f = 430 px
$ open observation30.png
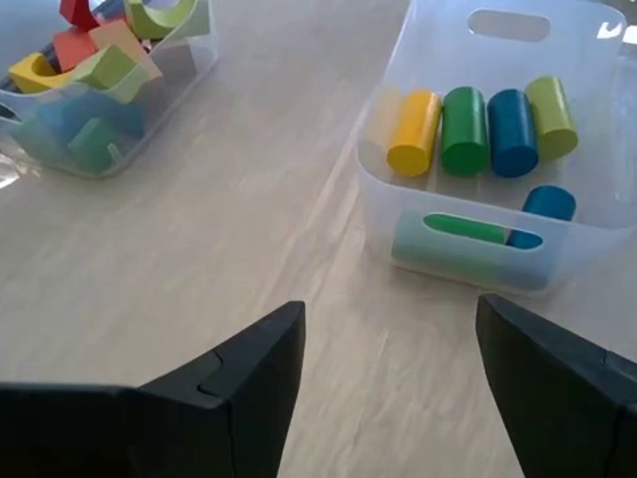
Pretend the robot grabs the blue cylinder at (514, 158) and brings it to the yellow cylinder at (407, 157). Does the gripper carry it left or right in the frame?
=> Left.
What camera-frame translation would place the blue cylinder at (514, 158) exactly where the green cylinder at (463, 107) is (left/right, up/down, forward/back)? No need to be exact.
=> Left: 3 centimeters, up: 4 centimeters, forward: 2 centimeters.
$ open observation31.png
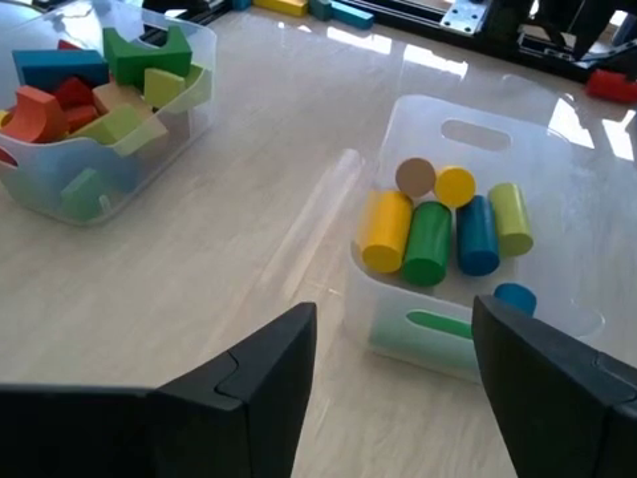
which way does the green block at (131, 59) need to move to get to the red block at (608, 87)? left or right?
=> Right.
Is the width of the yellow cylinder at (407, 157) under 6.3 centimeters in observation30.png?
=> Yes.
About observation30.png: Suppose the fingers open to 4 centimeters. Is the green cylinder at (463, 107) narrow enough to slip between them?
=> Yes.
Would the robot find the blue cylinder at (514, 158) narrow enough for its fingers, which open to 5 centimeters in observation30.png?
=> Yes.
